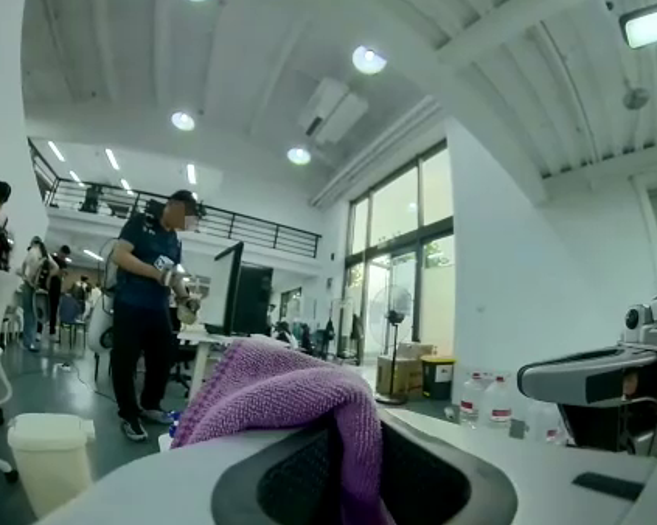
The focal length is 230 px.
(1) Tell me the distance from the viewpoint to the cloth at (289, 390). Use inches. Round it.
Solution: Somewhere near 3 in.
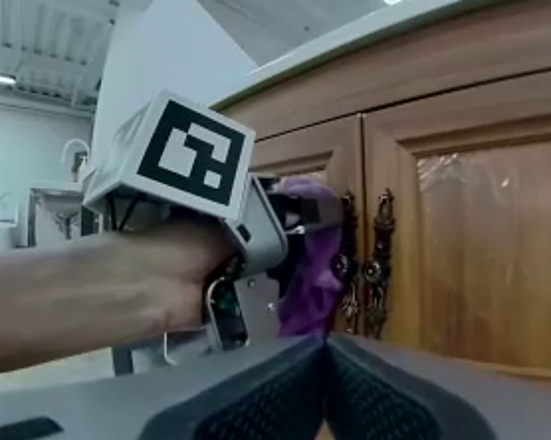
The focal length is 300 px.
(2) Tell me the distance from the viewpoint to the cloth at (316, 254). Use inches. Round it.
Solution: Somewhere near 11 in.
